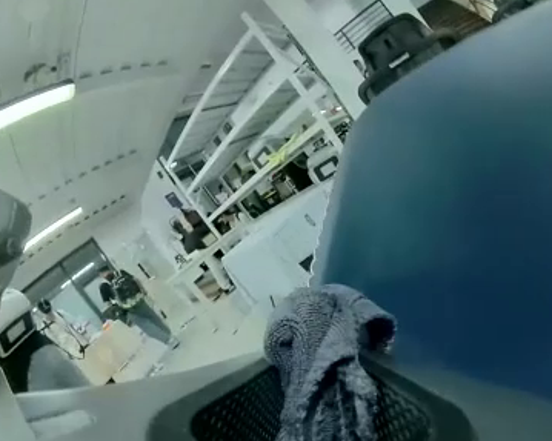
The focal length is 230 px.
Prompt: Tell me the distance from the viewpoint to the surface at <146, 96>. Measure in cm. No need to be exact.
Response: Close to 269 centimeters.

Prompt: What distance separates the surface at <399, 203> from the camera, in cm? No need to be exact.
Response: About 13 centimeters.

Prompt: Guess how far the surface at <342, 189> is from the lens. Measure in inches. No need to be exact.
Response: Maybe 6 inches.

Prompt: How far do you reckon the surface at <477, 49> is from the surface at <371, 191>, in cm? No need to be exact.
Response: roughly 11 centimeters

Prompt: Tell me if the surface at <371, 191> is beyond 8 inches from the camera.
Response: no

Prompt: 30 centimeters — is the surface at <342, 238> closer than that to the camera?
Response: yes

